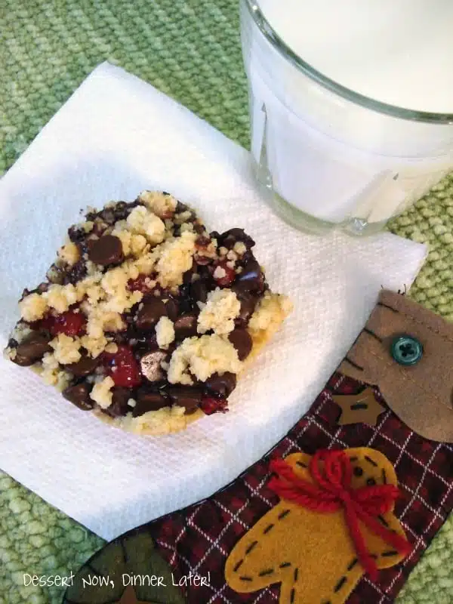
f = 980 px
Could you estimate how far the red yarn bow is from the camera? approximately 276 mm
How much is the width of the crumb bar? approximately 66 mm
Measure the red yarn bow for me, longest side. approximately 46 mm
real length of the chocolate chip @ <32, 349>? approximately 11 mm
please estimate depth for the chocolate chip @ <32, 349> approximately 272 mm
